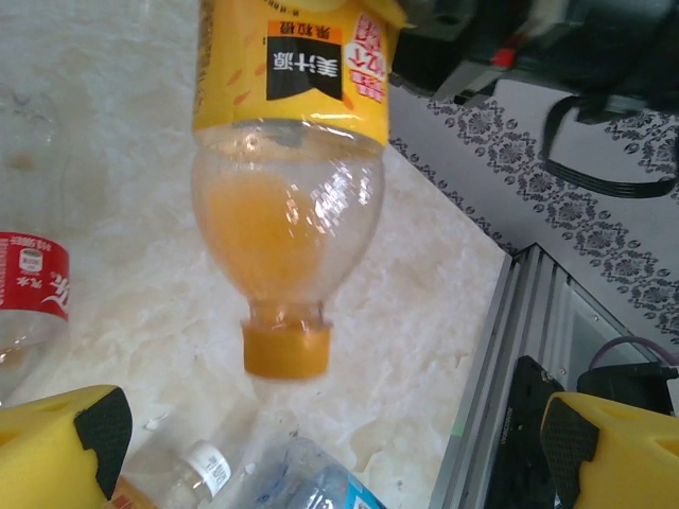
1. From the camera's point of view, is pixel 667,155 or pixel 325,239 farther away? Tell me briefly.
Pixel 667,155 is the more distant one.
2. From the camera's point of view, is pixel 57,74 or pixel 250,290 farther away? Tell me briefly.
Pixel 57,74 is the more distant one.
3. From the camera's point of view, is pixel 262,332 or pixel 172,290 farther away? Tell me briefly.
Pixel 172,290 is the more distant one.
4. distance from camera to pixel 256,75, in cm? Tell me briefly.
I'd estimate 12.0 centimetres.
